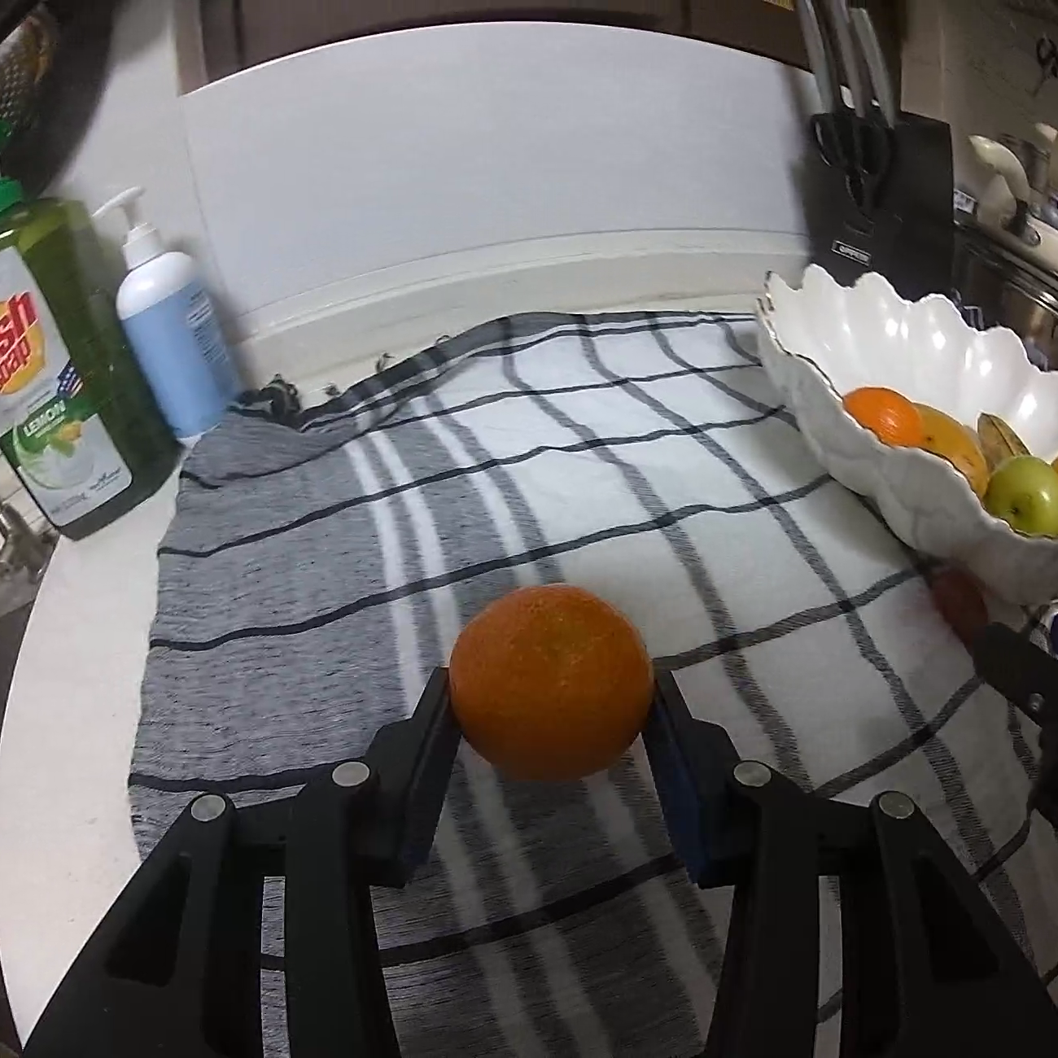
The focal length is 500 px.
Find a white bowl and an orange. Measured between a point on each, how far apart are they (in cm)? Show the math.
White bowl: pixel (829, 339), depth ≈ 26.8 cm
Orange: pixel (548, 677), depth ≈ 9.4 cm
Offset across the image ≈ 24.4 cm
Depth offset = 26.8 - 9.4 = 17.4 cm
Straight-line distance = √(offset across the image² + depth offset²) = √(24.4² + 17.4²) = 30.0 cm
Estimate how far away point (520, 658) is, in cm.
9.6
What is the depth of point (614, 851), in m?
0.122
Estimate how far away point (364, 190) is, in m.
0.261
